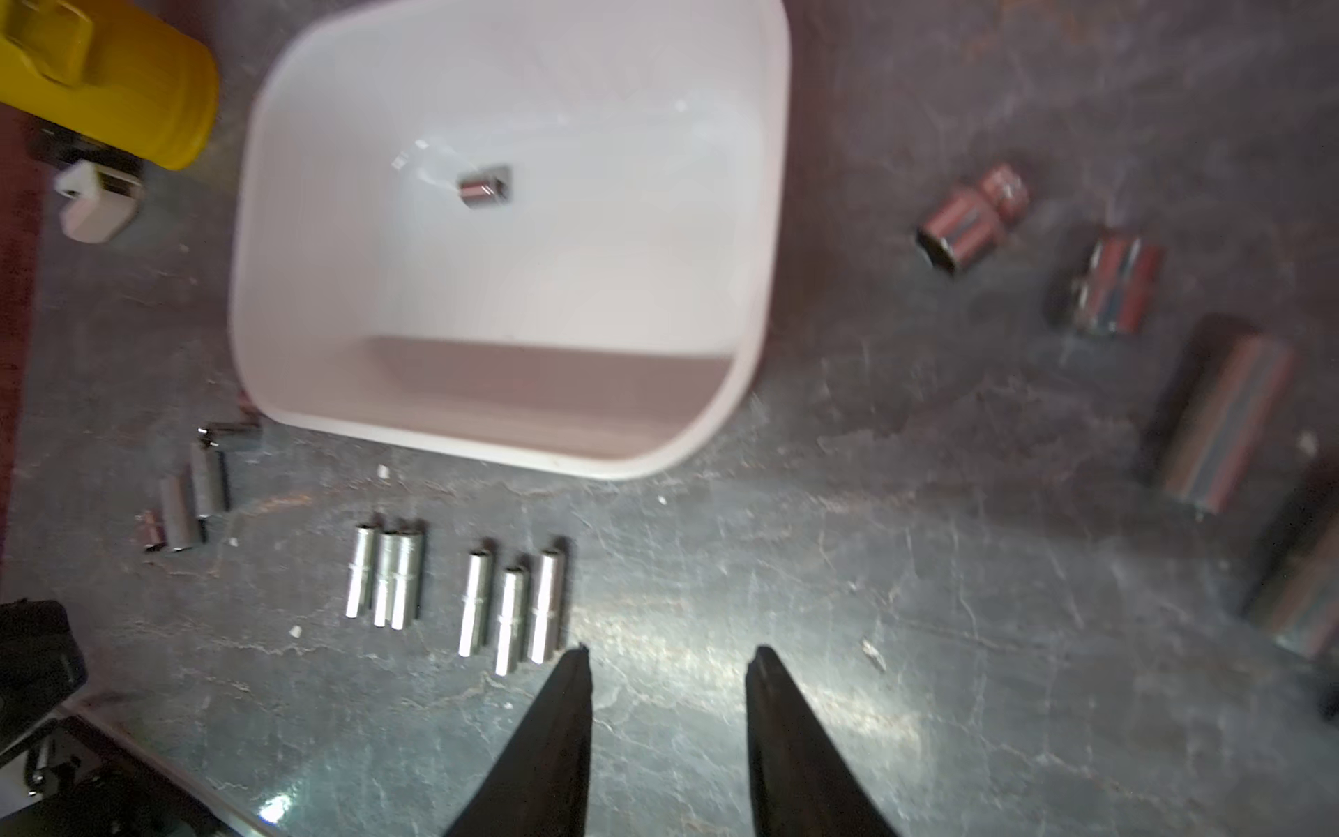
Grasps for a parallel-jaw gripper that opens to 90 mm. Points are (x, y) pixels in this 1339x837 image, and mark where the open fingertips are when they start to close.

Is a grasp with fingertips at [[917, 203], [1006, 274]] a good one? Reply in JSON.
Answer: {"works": true}

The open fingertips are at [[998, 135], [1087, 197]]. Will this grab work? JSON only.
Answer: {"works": false, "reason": "misses"}

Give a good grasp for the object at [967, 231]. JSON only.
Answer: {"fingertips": [[923, 190], [1013, 278]]}

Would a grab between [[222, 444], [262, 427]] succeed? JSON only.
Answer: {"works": true}

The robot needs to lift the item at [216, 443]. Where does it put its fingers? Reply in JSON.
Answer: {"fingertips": [[231, 401], [250, 476]]}

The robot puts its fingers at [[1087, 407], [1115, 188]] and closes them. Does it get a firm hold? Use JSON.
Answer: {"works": true}

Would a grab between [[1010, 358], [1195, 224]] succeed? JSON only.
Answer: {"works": true}

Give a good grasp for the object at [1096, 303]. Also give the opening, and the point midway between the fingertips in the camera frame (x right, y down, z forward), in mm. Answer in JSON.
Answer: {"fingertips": [[1027, 282], [1175, 311]], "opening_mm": 40, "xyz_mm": [144, -35, 154]}

